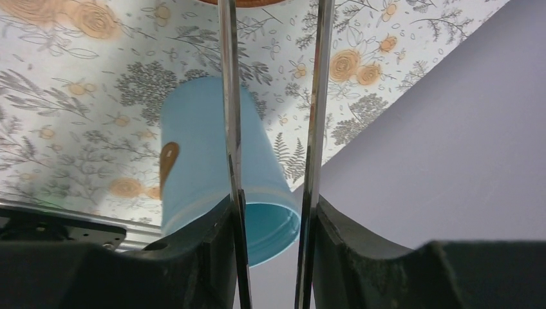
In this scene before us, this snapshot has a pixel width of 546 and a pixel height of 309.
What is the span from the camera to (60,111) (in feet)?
0.845

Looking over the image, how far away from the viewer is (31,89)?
23.8cm

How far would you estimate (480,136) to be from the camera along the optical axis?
321 mm

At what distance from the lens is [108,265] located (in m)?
0.034

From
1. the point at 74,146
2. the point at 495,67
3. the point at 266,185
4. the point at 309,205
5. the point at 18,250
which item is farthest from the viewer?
the point at 495,67

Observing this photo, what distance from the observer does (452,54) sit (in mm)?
354

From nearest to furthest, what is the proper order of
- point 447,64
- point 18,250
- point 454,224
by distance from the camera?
point 18,250
point 454,224
point 447,64

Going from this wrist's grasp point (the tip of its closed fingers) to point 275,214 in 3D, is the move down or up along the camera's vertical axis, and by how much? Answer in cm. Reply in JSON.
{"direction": "down", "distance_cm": 3.5}

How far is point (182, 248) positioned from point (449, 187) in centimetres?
34.6

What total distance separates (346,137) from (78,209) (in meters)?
0.371

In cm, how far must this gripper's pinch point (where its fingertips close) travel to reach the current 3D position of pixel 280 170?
7.9

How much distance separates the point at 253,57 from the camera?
0.277 m

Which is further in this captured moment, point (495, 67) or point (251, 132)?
point (495, 67)

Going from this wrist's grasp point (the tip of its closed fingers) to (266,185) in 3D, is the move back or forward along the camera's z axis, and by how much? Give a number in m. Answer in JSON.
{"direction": "forward", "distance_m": 0.045}

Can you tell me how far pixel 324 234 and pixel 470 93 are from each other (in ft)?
1.170

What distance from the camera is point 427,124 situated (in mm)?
368

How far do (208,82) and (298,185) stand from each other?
240 millimetres

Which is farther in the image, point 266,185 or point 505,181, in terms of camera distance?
point 505,181

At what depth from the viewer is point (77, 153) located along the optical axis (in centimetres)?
29.4

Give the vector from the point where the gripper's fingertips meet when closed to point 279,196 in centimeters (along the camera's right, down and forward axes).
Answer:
(0.4, 0.9, 4.5)

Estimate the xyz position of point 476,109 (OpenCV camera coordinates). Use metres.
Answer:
(0.242, -0.059, 0.333)

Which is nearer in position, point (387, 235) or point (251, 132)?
point (251, 132)

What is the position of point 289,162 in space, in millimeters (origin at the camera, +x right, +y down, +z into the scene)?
(20, 7, 406)

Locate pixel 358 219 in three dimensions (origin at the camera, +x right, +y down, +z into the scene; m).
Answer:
(0.118, 0.088, 0.395)

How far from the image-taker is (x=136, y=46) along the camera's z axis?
238 mm

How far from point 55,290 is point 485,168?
0.378 metres
